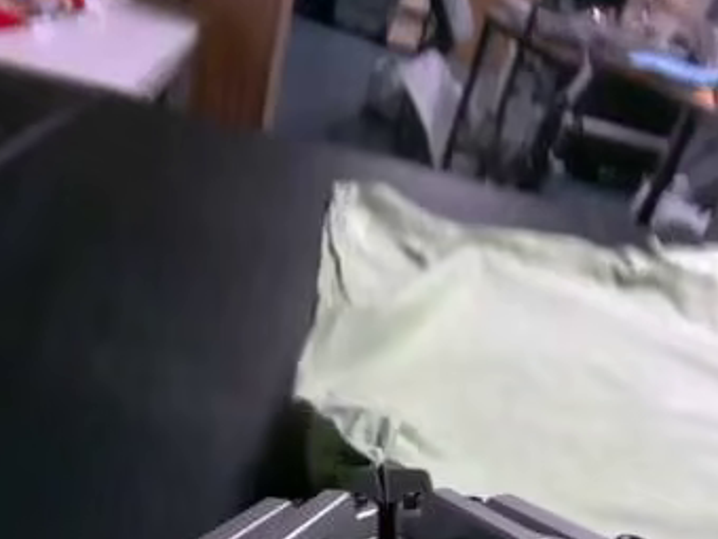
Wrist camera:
### does the surface at 332,165 sit closer to the lens than the surface at 233,453 does
a: No
b: Yes
a: No

### Say how far the surface at 176,529 is from the surface at 659,244.
a: 59.3cm
b: 120.4cm
a: 59.3cm

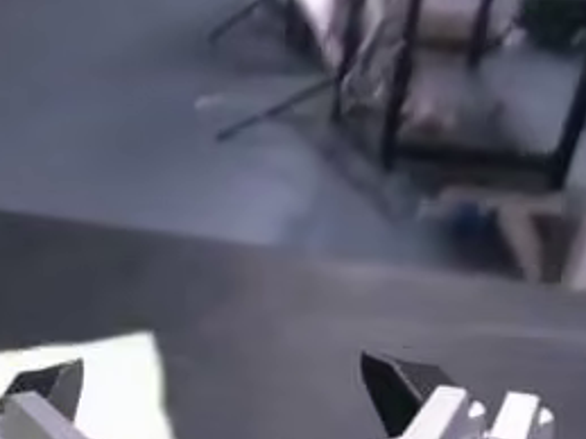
### does the surface at 134,57 sit closer to the lens than the surface at 335,164 does
a: Yes
b: No
b: No

### Say how far the surface at 496,44 is from the surface at 197,408.
a: 337.8cm
b: 682.1cm
a: 337.8cm

